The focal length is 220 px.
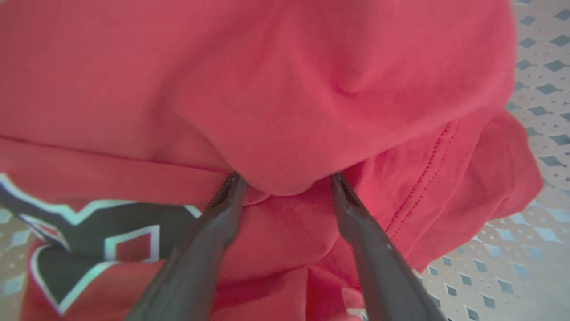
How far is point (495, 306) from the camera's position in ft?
0.378

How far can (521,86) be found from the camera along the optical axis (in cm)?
11.8

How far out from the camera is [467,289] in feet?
0.409

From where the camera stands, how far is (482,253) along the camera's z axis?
12.9cm

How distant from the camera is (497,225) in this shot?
0.127 meters

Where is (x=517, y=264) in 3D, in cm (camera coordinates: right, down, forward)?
(13.3, 5.4, 11.7)

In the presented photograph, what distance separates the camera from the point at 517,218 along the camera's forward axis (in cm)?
12.0

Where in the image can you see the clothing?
(276, 89)

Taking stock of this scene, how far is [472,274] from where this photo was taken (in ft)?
0.419

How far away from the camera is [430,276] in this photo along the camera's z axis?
0.134 metres
